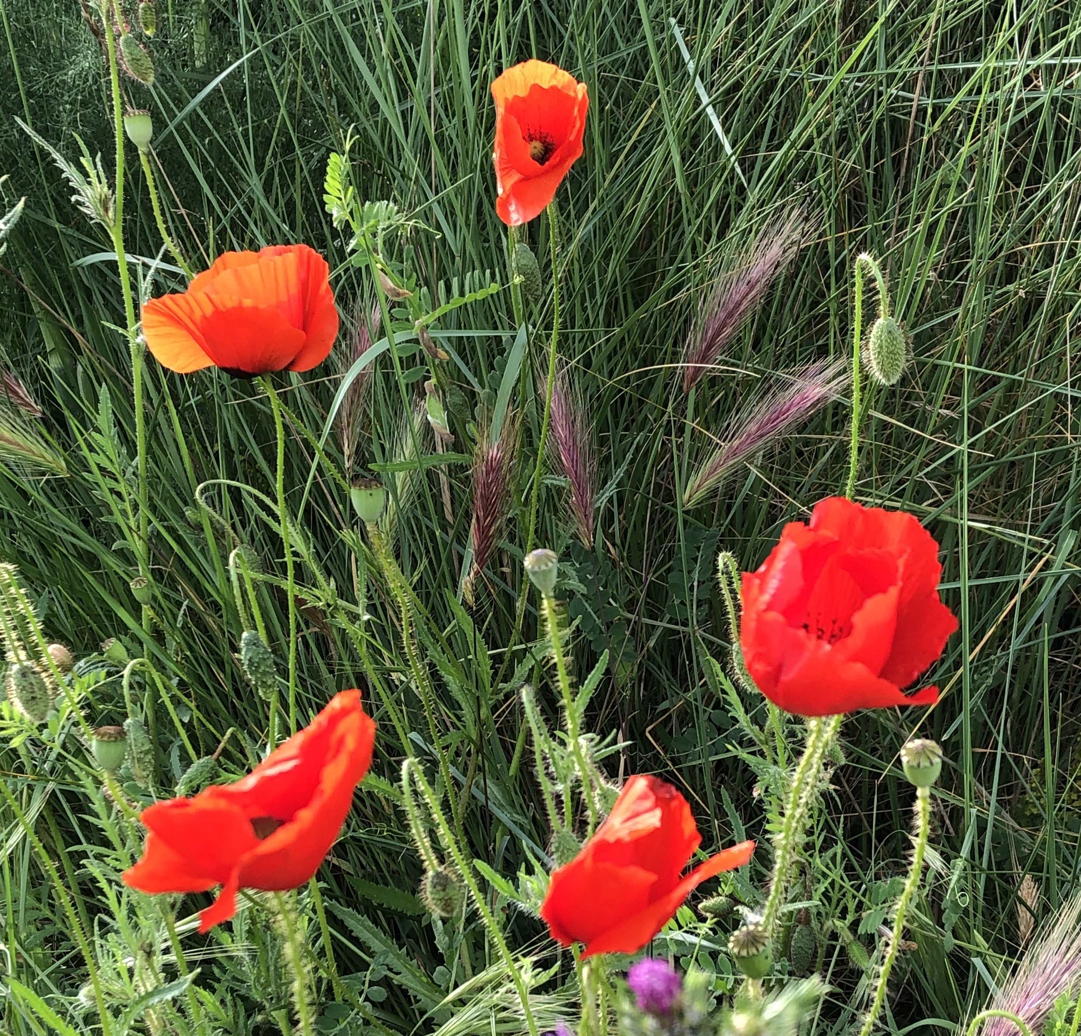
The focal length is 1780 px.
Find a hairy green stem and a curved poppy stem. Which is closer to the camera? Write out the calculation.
Hairy green stem: at (798, 813), depth ≈ 50.8 cm
Curved poppy stem: at (289, 562), depth ≈ 61.6 cm
Compare the depths: 50.8 < 61.6
Closer: hairy green stem
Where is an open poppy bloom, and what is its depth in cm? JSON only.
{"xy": [261, 818], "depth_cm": 47.8}
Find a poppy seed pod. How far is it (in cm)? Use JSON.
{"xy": [886, 350], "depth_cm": 61.3}
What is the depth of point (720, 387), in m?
0.88
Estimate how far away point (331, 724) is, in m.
0.46
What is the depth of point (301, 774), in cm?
45.9
